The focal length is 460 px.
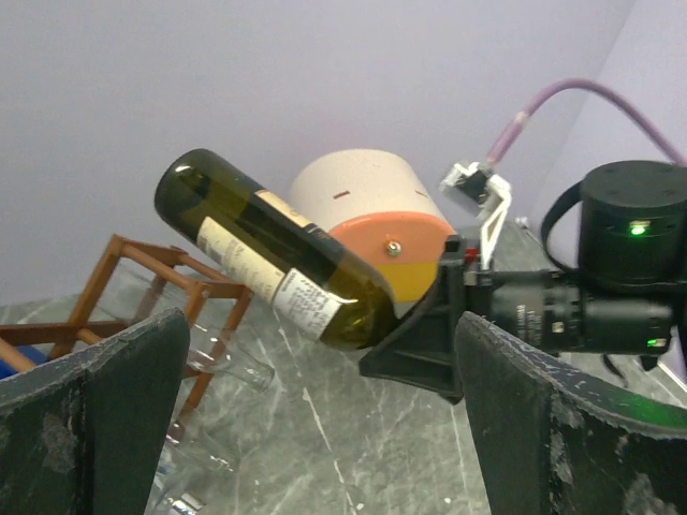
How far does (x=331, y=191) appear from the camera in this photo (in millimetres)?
629

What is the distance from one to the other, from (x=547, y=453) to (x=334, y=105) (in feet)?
2.233

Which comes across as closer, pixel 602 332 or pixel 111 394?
pixel 111 394

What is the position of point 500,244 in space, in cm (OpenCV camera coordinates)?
(33.5, -2.9, 98.8)

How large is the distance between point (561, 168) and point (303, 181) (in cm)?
60.6

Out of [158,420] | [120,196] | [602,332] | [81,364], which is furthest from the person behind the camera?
[120,196]

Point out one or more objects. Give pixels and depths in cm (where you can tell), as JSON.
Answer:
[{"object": "bottle", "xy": [272, 252], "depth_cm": 35.6}, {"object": "rack", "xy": [155, 284]}]

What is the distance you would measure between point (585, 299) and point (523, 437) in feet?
0.754

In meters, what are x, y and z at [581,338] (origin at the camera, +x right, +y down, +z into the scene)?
(0.153, 0.052, 0.297)

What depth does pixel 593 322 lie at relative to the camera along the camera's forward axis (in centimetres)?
29.0

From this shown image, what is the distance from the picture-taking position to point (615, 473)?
2.56 inches

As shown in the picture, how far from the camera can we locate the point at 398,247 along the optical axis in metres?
0.600

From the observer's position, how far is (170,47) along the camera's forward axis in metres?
0.573

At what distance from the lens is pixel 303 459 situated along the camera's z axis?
0.591m

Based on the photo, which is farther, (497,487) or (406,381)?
(406,381)

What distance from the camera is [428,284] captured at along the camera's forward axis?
670 mm

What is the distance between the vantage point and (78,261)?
71.8cm

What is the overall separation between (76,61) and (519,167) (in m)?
0.800
